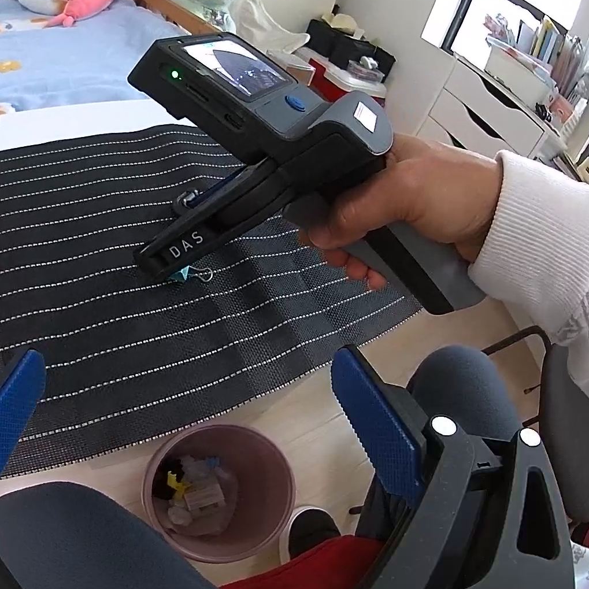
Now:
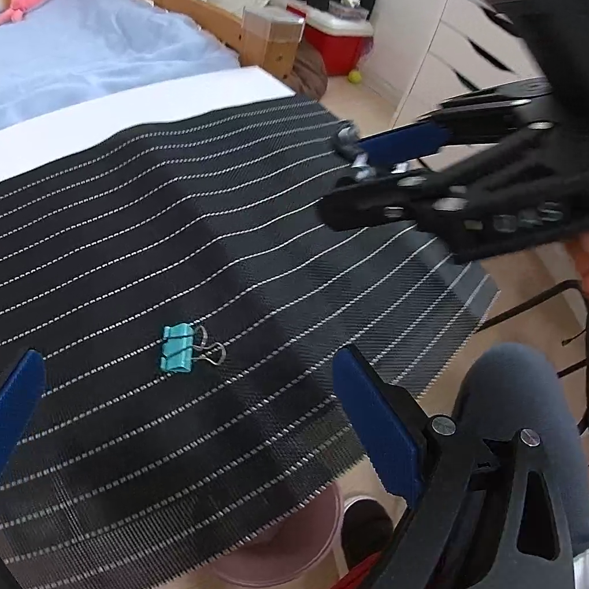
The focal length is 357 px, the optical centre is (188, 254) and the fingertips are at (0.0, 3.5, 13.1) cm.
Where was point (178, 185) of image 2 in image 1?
[197, 169]
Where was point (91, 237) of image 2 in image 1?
[124, 190]
